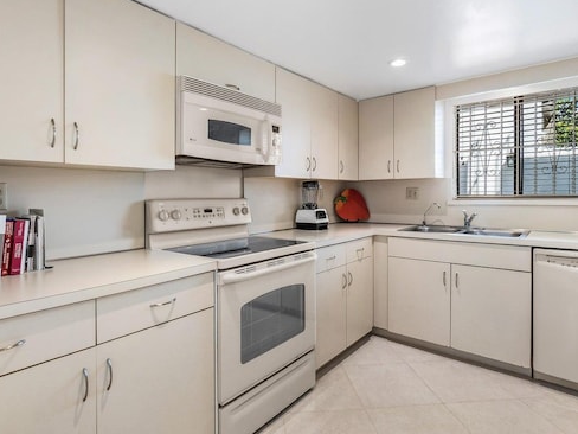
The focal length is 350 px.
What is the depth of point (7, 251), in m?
1.360
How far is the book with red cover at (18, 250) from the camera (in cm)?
138.6
